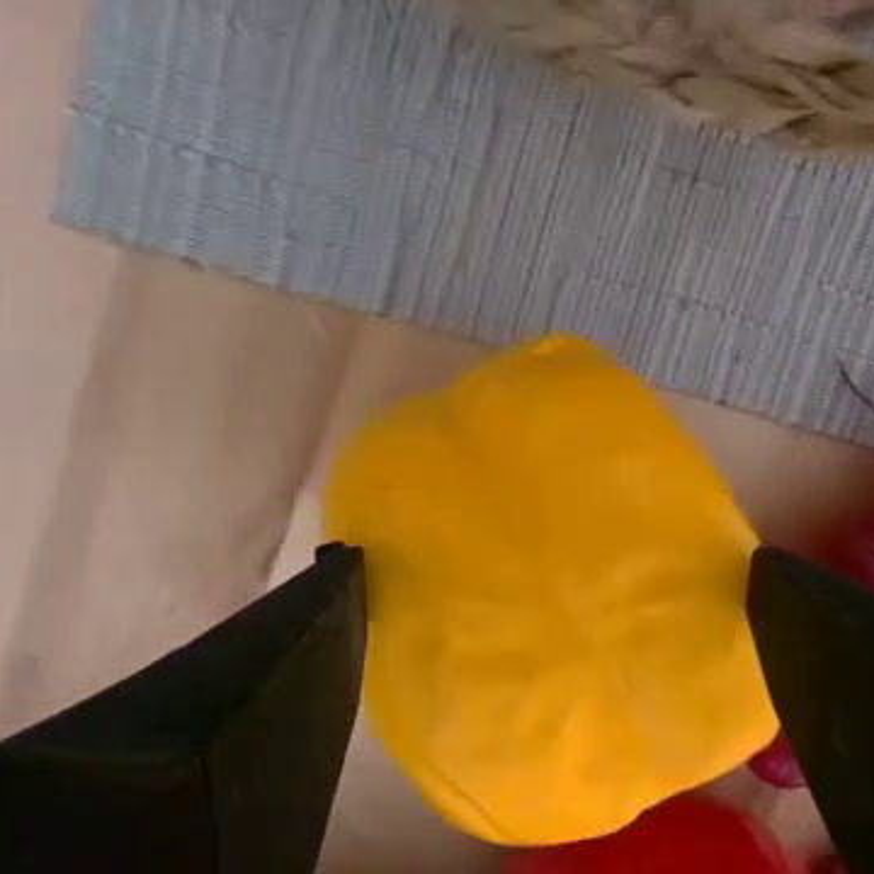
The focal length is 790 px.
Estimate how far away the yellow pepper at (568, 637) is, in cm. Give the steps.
Real size ≈ 6.7 cm
Endpoints: (439, 394), (655, 801)
Apparent size = √((655 - 439)² + (801 - 394)²) = 461 px
Depth = focal length × real size / apparent size = 790 × 6.7 / 461 = 11.5 cm
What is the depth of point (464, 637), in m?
0.107
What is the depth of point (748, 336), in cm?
16.8
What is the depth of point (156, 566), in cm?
15.5
